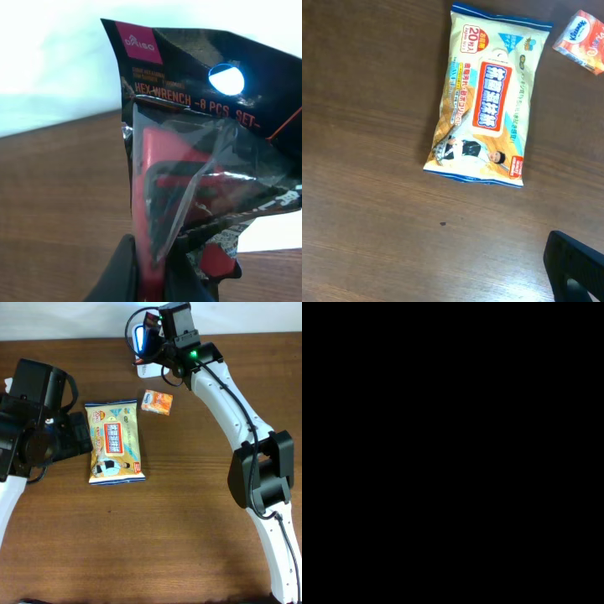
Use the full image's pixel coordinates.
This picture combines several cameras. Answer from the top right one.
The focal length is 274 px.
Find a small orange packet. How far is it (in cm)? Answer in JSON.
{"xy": [589, 41], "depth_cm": 35.8}
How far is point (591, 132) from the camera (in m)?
0.390
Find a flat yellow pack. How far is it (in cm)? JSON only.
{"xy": [483, 109], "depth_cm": 34.9}
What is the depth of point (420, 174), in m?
0.382
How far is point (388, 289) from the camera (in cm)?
38.2
